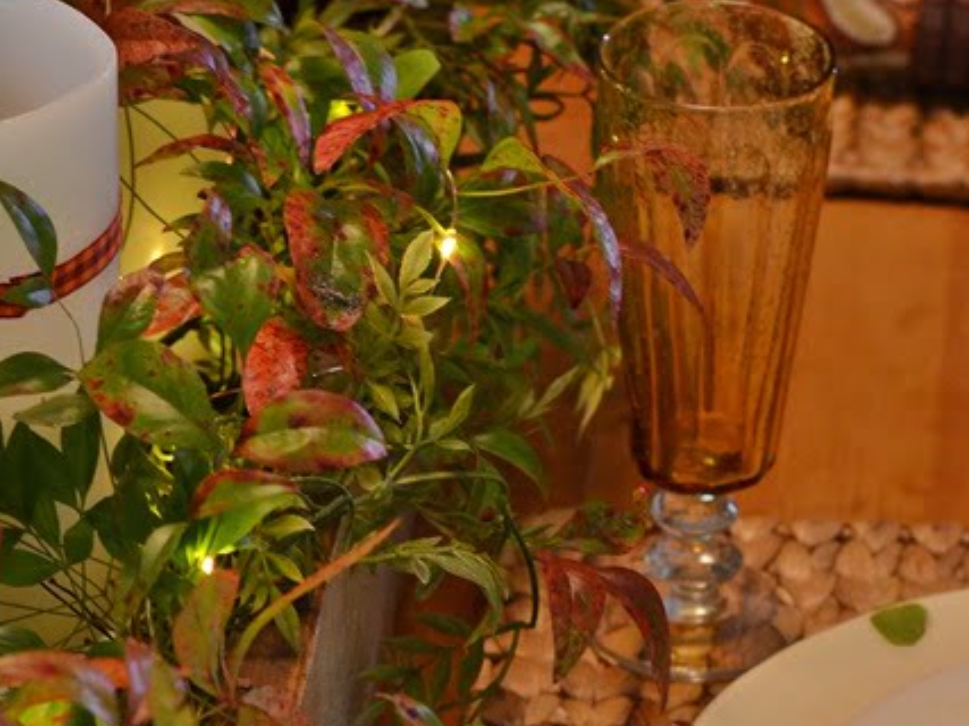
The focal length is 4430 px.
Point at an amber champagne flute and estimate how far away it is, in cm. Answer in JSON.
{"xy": [738, 266], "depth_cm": 125.2}
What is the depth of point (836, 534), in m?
1.368
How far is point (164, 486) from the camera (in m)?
1.124
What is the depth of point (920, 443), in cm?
143.8
